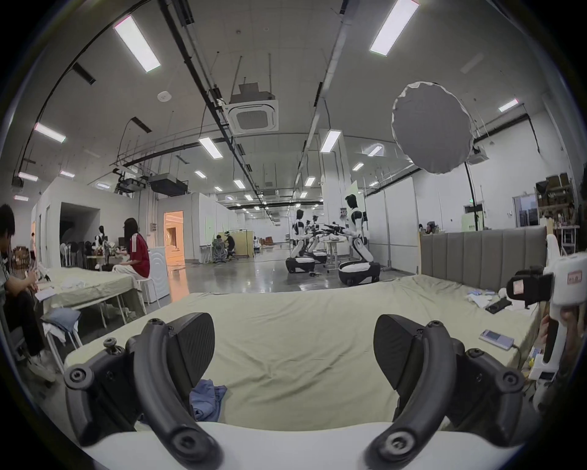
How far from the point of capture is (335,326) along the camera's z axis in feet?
2.157

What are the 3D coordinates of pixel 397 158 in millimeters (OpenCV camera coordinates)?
(5536, -4094, 7581)

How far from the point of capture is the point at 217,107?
2.595 metres

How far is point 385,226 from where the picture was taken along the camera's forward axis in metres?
3.559

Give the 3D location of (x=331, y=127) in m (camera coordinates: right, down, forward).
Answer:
(1.562, -4.405, 6.082)

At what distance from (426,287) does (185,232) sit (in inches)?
318.16

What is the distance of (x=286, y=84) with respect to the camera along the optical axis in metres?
3.700

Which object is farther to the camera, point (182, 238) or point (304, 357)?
point (182, 238)

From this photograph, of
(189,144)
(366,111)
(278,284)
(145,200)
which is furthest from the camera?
(145,200)

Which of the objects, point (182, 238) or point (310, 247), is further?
point (182, 238)

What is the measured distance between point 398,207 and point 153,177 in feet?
25.801

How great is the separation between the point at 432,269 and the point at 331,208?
5560 millimetres

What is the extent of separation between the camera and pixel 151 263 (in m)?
2.012

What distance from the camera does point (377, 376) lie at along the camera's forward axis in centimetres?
32.2

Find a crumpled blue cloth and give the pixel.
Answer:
[206, 399]

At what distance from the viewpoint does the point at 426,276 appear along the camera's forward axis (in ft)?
3.676

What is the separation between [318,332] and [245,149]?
27.316 ft

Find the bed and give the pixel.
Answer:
(318,324)

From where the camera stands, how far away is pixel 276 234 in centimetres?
858.1
